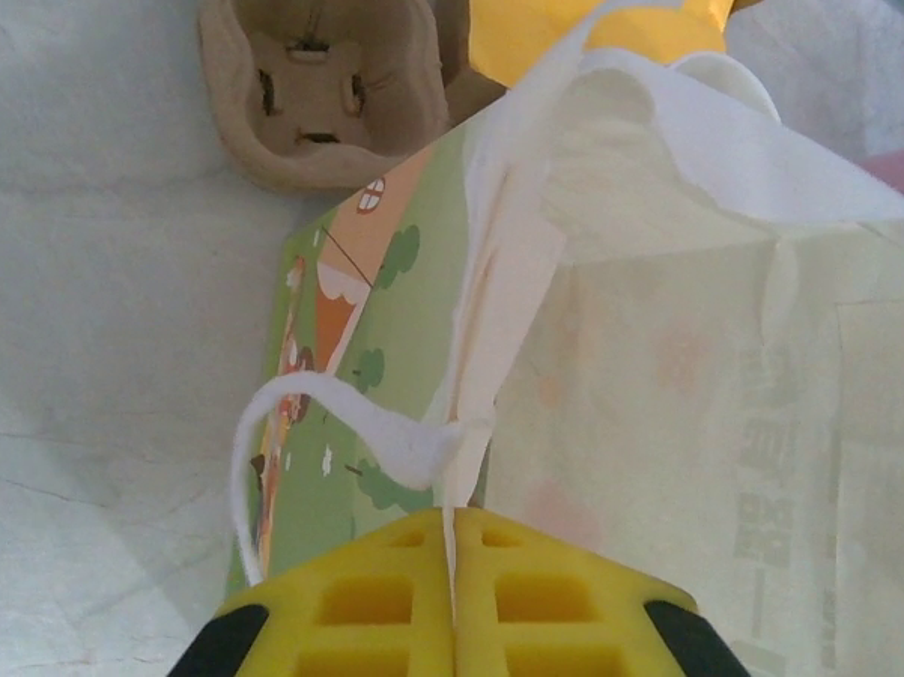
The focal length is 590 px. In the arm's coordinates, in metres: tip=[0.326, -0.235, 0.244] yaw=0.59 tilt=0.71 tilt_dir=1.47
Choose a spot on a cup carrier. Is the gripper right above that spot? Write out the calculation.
Cup carrier: at (315, 66)
Spot straight below the gripper: (229, 421)
Gap right in the picture: about 0.033 m
Gap up in the picture: about 0.175 m
Picture right, in the arm's axes = (cos(yaw), sin(yaw)) = (cos(0.59), sin(0.59)) = (0.831, 0.556)
Picture up, in the arm's axes = (-sin(yaw), cos(yaw)) = (-0.556, 0.831)
Move = gap right * picture right + gap up * picture up = 0.033 * (0.831, 0.556) + 0.175 * (-0.556, 0.831) = (-0.070, 0.164) m
Goal = tip + move = (0.326, -0.235) + (-0.070, 0.164) = (0.256, -0.071) m
Length of the move = sqrt((-0.070)^2 + 0.164^2) = 0.178 m
Lined up (within 0.02 m)? 0.178 >= 0.02, so no
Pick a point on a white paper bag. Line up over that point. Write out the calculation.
White paper bag: at (697, 331)
Spot straight below the gripper: (229, 421)
Gap right in the picture: about 0.139 m
Gap up in the picture: about 0.039 m
Picture right, in the arm's axes = (cos(yaw), sin(yaw)) = (cos(0.59), sin(0.59)) = (0.831, 0.556)
Picture up, in the arm's axes = (-sin(yaw), cos(yaw)) = (-0.556, 0.831)
Move = gap right * picture right + gap up * picture up = 0.139 * (0.831, 0.556) + 0.039 * (-0.556, 0.831) = (0.094, 0.110) m
Goal = tip + move = (0.326, -0.235) + (0.094, 0.110) = (0.420, -0.125) m
Length of the move = sqrt(0.094^2 + 0.110^2) = 0.145 m
Lined up before the move (within 0.02 m)? 0.145 >= 0.02, so no
